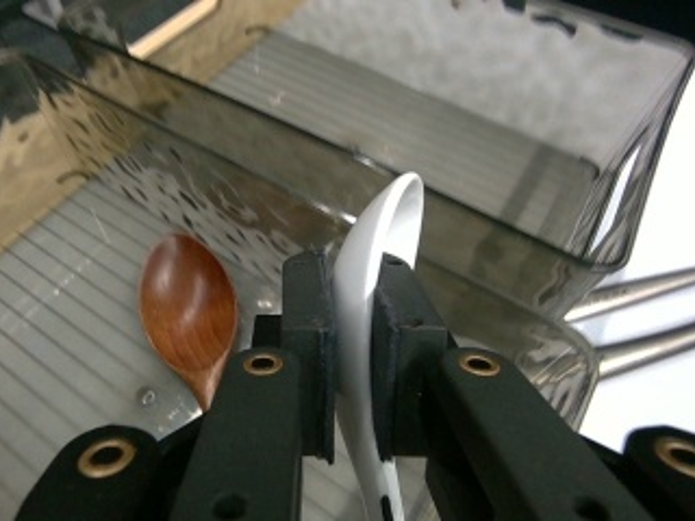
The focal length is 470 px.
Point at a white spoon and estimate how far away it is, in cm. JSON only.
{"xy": [372, 261], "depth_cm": 9.3}
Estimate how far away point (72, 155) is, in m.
0.257
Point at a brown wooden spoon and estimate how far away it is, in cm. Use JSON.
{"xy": [190, 311], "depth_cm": 19.6}
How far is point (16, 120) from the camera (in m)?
0.226
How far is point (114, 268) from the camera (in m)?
0.233
